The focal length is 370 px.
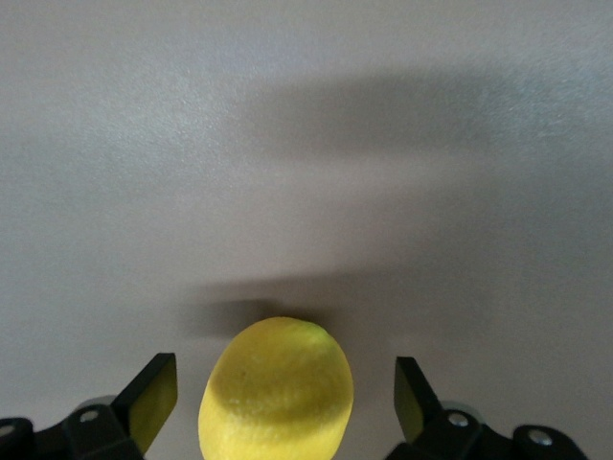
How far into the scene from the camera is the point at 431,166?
0.169 meters

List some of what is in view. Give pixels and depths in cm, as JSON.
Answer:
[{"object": "small oval lemon", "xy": [276, 388], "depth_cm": 13.6}]

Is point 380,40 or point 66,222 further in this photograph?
point 66,222

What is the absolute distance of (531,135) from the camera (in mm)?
164

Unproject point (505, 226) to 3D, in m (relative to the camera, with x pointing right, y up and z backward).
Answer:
(0.093, 0.004, -0.175)

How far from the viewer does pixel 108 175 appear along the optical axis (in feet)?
0.565

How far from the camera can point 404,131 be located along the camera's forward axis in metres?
0.165

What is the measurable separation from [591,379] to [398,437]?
0.107 metres

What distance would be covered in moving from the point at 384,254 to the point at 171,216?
0.340ft

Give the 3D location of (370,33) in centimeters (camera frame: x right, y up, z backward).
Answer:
(2.5, 8.4, -15.5)

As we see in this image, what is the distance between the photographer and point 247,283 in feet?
0.607

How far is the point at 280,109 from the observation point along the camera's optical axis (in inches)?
6.43

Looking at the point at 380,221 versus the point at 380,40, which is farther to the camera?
the point at 380,221

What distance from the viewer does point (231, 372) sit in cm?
14.3

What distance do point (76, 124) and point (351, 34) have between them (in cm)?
12.8

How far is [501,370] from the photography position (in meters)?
0.196

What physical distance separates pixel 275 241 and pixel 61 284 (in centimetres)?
11.2
